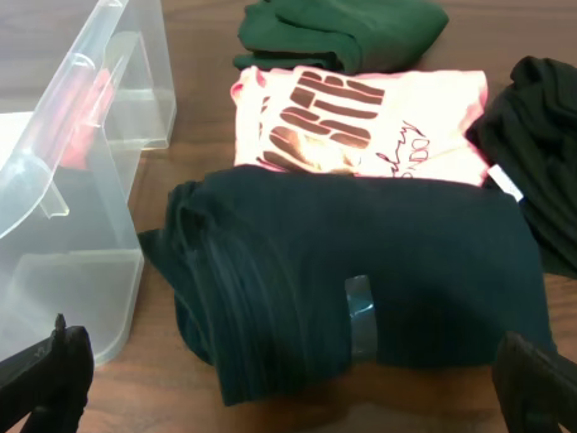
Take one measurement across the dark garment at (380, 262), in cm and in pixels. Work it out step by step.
Actual size: about 18.6 cm
Edges: (176, 295), (531, 238)
Apparent size = sqrt((531 - 176)^2 + (295 - 238)^2) = 360 px
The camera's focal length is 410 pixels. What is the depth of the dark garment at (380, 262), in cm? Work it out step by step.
Distance from the camera = focal length * actual size / apparent size = 410 * 18.6 / 360 = 21.2 cm
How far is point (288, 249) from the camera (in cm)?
20.9
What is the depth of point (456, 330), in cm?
19.3
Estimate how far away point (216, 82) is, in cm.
37.9
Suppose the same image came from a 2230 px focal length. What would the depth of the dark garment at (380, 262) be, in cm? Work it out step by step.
Distance from the camera = focal length * actual size / apparent size = 2230 * 18.6 / 360 = 115.2 cm
